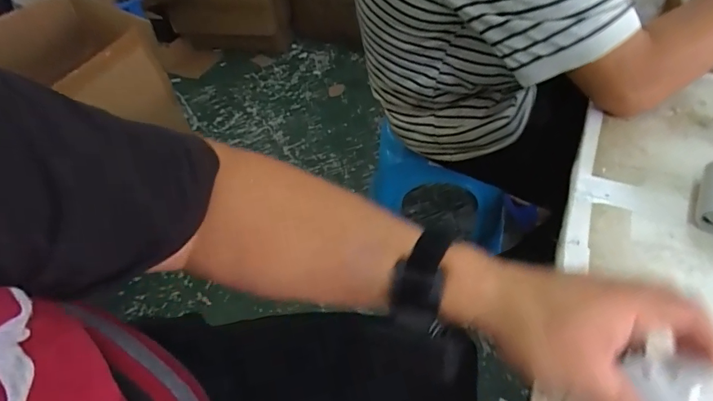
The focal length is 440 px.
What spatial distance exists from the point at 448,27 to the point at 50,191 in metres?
0.531

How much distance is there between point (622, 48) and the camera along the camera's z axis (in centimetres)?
45.6

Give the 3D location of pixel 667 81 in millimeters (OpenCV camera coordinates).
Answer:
(345, -132, 467)

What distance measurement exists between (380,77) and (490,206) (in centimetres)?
39.3

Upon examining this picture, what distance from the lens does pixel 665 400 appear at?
0.914 ft

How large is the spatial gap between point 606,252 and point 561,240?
0.136ft

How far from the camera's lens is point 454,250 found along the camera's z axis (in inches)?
11.94

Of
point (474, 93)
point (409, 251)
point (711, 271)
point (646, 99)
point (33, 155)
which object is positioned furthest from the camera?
point (474, 93)

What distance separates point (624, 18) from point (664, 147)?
0.496ft

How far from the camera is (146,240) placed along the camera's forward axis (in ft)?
0.930

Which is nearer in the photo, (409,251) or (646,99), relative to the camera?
(409,251)

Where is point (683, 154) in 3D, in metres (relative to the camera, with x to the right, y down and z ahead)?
(0.363, -0.051, 0.466)

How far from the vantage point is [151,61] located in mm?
1090

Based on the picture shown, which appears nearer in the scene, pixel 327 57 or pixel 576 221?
pixel 576 221

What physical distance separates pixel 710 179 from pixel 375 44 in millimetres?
506

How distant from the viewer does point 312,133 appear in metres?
1.696

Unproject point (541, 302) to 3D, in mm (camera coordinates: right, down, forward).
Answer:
(116, 64, 272)

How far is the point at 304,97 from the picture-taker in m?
1.826

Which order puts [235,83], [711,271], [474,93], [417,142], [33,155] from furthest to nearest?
[235,83]
[417,142]
[474,93]
[711,271]
[33,155]

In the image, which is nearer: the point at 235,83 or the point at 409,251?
the point at 409,251

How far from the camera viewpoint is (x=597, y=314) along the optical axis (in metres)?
0.261

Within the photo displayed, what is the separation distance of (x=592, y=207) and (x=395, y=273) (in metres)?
0.252

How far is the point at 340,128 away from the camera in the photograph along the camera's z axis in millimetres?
1720
